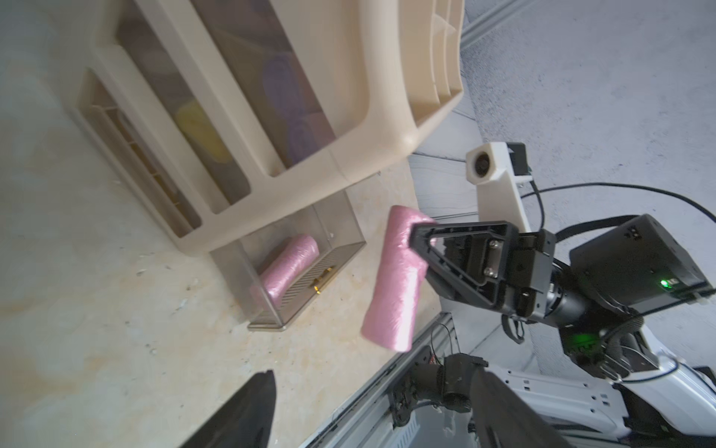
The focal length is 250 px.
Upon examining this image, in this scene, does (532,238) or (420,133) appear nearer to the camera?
(420,133)

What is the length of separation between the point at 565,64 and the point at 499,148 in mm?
617

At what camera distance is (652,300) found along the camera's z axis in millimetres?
191

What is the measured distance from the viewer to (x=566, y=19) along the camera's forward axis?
0.593 metres

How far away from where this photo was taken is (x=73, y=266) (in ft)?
0.619

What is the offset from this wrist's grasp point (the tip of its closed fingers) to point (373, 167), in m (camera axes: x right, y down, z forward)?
(0.004, -0.082, 0.027)

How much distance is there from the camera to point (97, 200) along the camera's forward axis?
0.679 ft

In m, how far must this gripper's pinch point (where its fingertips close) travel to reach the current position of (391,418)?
0.459

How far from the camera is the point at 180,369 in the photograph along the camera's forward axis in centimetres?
22.8

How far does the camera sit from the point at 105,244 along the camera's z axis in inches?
8.06

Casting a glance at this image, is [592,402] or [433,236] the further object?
[592,402]

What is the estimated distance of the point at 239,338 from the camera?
27.6 cm

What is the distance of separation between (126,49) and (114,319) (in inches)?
7.25

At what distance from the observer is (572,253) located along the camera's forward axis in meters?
0.224

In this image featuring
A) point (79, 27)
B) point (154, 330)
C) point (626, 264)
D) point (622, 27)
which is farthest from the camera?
point (622, 27)

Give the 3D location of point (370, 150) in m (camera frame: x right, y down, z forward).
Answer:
(0.002, -0.037, 0.115)

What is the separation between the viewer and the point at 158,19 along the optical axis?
122mm

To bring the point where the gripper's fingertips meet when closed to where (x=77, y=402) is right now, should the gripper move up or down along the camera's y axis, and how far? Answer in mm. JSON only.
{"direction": "down", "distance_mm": 59}

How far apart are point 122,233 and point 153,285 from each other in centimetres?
4.9

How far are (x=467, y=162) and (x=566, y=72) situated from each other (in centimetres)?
61.1

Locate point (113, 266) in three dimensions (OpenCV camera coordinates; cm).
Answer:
(-20.9, 2.2, 20.6)

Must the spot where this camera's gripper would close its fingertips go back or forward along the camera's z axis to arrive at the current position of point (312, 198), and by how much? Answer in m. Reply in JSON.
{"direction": "forward", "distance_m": 0.051}

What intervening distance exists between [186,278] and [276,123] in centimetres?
18.5

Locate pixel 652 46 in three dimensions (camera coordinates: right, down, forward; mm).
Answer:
(586, -369, 515)

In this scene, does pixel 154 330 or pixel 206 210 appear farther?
pixel 154 330

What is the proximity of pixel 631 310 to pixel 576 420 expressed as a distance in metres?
0.293

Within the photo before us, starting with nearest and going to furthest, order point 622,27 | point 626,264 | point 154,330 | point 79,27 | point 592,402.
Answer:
point 79,27
point 626,264
point 154,330
point 592,402
point 622,27
